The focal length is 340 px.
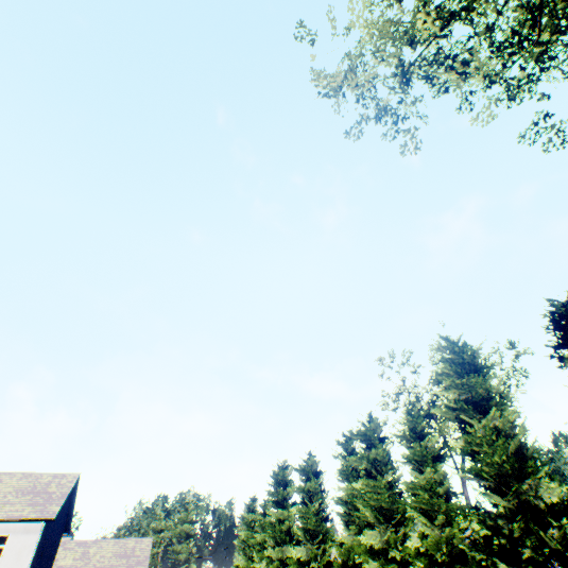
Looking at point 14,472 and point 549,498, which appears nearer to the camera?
point 549,498

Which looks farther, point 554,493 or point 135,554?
point 135,554

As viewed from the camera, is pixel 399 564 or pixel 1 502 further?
pixel 1 502

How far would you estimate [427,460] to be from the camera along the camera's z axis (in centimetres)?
2212

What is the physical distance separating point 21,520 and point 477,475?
34219mm

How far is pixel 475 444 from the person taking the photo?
57.9 feet

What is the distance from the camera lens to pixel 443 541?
764 inches

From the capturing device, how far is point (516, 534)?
15533 mm

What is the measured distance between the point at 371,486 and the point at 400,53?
87.1 feet

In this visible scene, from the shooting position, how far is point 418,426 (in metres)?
23.5

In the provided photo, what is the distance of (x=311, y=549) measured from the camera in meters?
31.8

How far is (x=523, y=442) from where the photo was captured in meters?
17.3

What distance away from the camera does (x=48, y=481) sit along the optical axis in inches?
1352

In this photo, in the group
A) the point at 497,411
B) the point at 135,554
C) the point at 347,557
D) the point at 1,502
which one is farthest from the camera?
the point at 135,554

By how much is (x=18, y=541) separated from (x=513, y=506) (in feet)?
116

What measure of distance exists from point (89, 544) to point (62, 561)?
359 cm

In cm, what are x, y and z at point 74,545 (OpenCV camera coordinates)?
(-2728, 3420, 4741)

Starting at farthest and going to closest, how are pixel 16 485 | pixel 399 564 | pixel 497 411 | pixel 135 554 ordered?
pixel 135 554, pixel 16 485, pixel 399 564, pixel 497 411

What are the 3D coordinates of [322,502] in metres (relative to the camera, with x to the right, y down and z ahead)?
(3.93, 21.48, 34.32)

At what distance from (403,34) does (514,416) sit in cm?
1925

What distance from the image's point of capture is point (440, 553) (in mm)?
18883

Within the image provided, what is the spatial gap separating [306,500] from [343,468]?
5887 mm

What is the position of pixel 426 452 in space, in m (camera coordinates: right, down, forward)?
(9.58, 11.19, 22.73)
